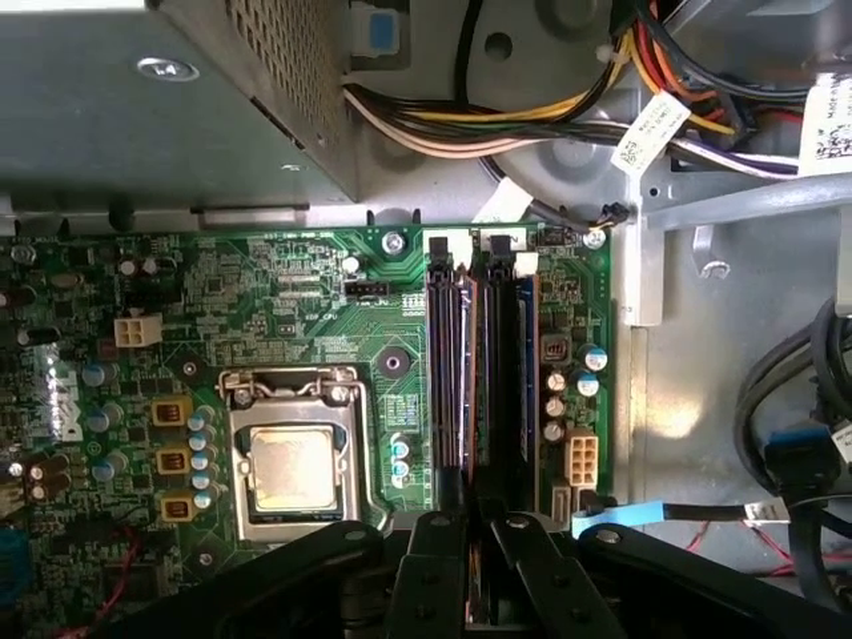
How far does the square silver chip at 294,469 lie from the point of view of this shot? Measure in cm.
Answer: 19.3
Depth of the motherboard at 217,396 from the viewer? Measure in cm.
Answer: 19.3
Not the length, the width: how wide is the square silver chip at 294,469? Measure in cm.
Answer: 3.0
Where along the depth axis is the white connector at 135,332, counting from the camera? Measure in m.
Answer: 0.180
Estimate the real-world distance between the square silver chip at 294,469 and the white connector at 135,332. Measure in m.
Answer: 0.074
